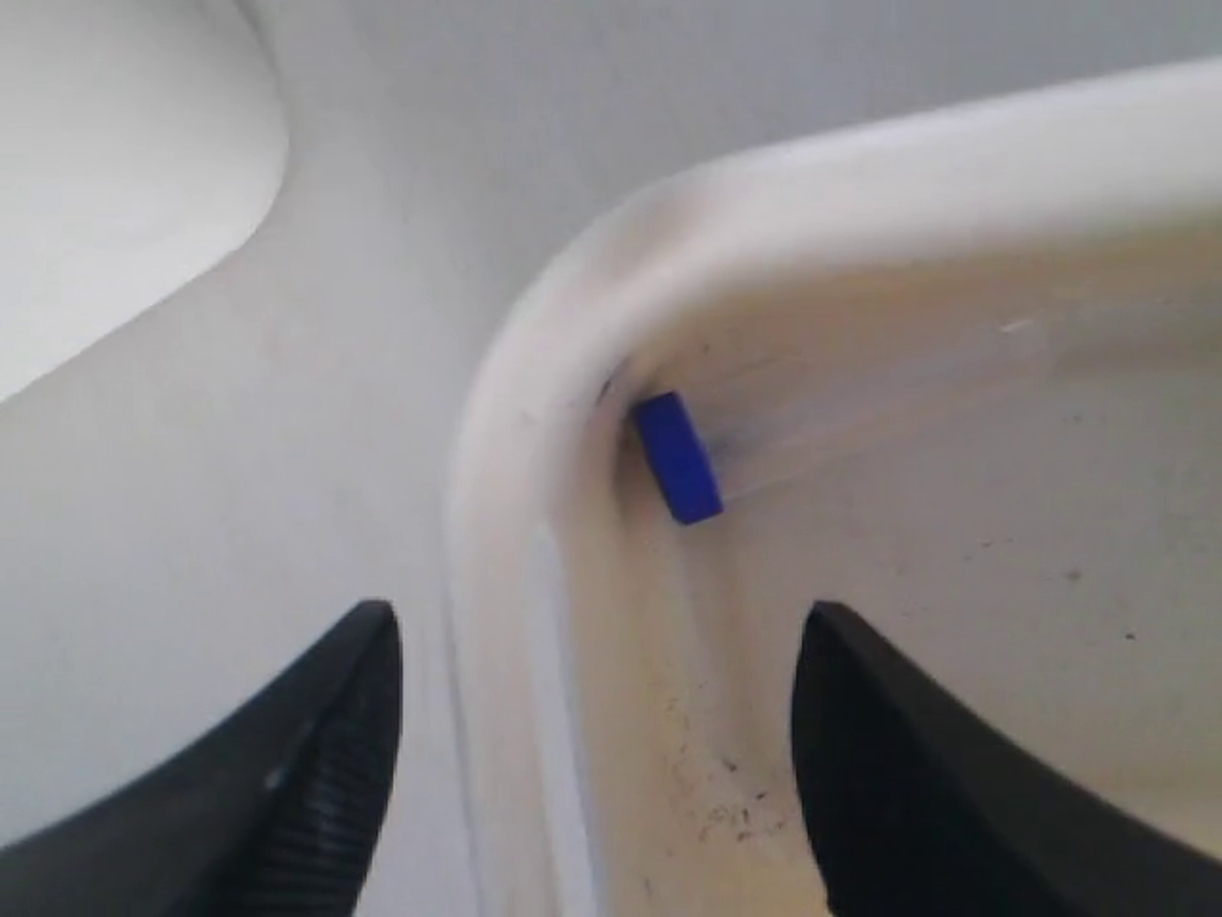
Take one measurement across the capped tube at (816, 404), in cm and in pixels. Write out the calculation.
Physical size ~ 10.9 cm
Endpoints: (650, 467), (1046, 319)
Size in the image = sqrt((1046 - 650)**2 + (467 - 319)**2) = 423 px
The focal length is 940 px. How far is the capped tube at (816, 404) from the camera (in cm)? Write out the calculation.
Depth = focal length * physical size / size in the image = 940 * 10.9 / 423 = 24.2 cm
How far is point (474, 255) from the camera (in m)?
0.28
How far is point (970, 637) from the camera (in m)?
0.25
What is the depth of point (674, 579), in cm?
26.2
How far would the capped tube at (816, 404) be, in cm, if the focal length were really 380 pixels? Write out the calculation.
Depth = focal length * physical size / size in the image = 380 * 10.9 / 423 = 9.8 cm
